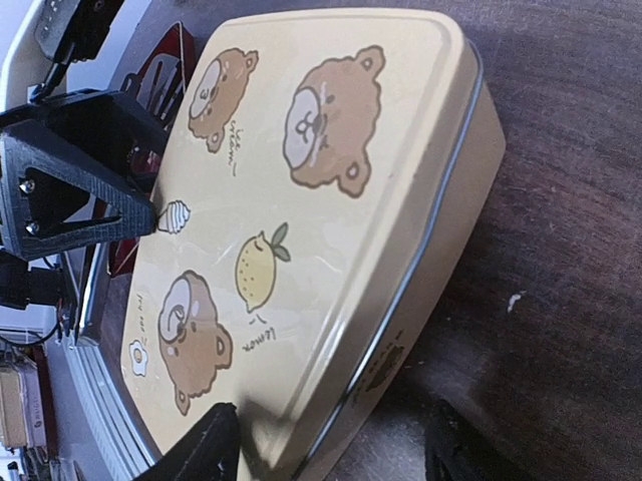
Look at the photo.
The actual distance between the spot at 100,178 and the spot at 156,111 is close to 156 mm.
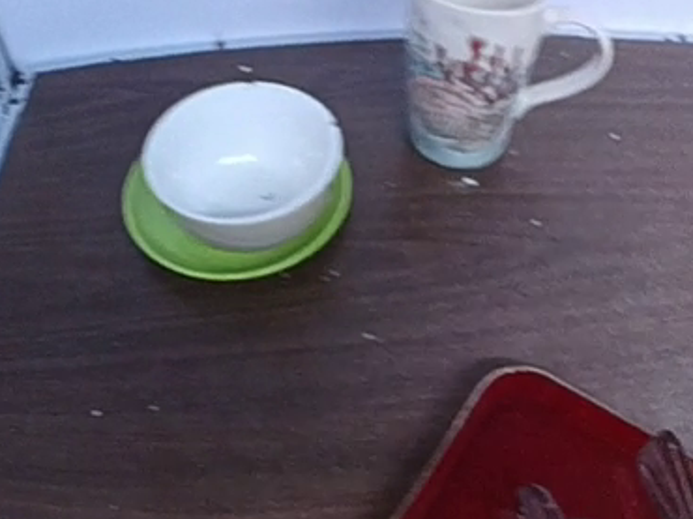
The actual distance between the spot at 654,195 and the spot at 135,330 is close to 376 mm.
